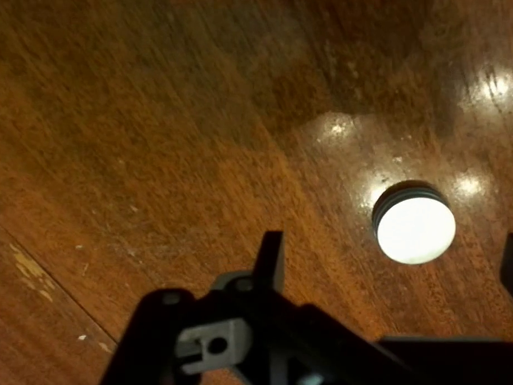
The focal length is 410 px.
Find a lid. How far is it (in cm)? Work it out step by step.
Position in the image: (416, 231)
Opposite edges: (398, 183), (427, 261)
Size in the image = sqrt((427 - 398)^2 + (261 - 183)^2) = 83 px
True size ≈ 4.6 cm
Distance = focal length * true size / size in the image = 410 * 4.6 / 83 = 22.7 cm
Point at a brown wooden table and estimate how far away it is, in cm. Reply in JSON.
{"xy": [178, 166], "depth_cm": 21.1}
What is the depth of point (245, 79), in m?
0.191
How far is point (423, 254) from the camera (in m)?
0.223
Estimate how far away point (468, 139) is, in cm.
20.5
